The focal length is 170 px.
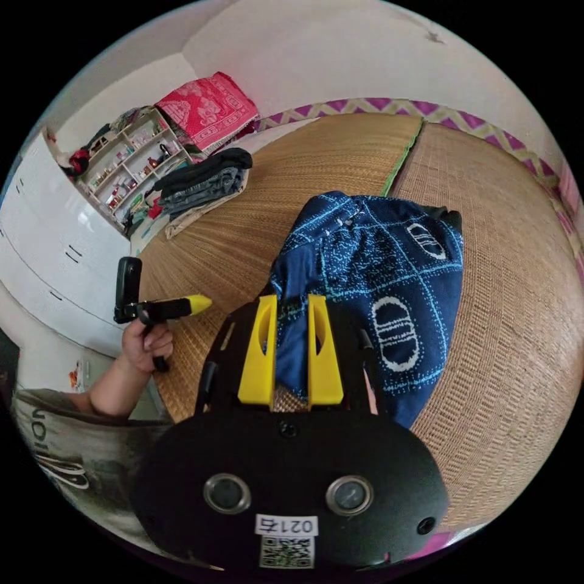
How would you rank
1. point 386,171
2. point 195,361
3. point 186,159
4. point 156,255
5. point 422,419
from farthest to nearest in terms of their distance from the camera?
point 186,159, point 156,255, point 386,171, point 195,361, point 422,419

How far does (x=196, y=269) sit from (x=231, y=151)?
0.59m

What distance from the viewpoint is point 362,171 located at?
1.689ft

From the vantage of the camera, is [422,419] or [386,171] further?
[386,171]

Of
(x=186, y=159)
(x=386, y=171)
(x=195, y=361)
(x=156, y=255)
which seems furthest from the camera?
(x=186, y=159)

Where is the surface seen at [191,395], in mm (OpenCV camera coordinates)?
(-233, 218, 310)

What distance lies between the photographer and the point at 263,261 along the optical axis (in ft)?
1.41

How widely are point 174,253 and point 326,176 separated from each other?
72.9 cm

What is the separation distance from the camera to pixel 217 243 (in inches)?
21.83

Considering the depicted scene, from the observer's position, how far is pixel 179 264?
583mm

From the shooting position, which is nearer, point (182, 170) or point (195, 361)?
point (195, 361)

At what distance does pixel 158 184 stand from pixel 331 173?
0.85m

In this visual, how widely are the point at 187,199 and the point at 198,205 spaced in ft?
0.22

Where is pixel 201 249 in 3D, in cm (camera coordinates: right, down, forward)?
(-34.7, -18.0, 57.2)

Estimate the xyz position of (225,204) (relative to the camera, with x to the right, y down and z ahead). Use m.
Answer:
(-0.331, -0.445, 0.709)

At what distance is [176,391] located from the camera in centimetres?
32.6

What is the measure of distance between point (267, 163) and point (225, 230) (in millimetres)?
630

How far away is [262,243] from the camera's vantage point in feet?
1.53

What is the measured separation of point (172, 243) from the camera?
733 millimetres

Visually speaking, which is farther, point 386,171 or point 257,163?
point 257,163

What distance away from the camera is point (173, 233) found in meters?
0.74

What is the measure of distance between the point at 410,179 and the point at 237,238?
2.081 feet

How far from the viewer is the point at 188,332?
400 mm
